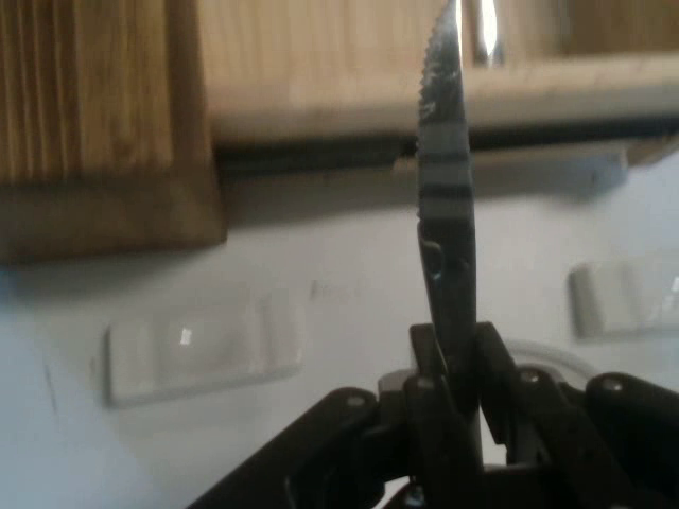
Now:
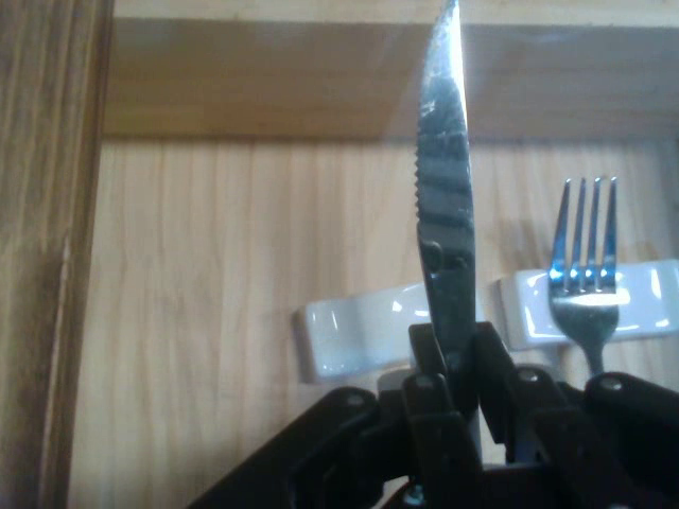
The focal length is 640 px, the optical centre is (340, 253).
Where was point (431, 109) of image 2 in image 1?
moved
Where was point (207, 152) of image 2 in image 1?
out of view
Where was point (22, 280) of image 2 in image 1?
out of view
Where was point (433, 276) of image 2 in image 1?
moved
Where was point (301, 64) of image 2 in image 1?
out of view
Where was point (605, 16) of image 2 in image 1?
out of view
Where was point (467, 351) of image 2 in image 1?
moved
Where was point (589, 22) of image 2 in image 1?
out of view
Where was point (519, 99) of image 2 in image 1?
out of view
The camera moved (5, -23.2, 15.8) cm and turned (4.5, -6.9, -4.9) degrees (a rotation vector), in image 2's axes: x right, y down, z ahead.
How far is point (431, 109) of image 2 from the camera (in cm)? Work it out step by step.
Match in image 1: it moved, so can't triangulate
Depth ≈ 16.4 cm
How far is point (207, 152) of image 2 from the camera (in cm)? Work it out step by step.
Match in image 1: out of view, so can't triangulate
Depth ≈ 30.2 cm
